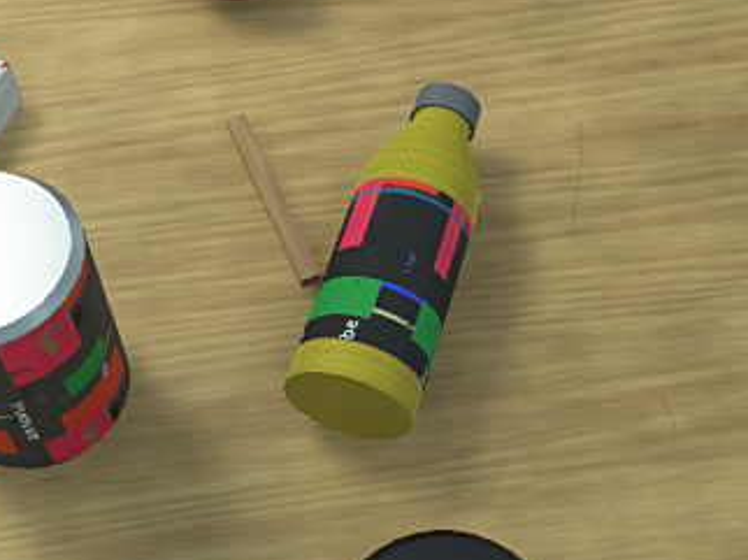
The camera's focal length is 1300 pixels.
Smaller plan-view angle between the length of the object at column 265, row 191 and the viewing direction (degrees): 23
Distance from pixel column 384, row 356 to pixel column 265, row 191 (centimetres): 13
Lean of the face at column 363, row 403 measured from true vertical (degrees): 0
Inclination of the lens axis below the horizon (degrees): 59
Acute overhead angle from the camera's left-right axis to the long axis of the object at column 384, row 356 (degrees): 74
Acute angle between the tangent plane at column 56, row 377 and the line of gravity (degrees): 0
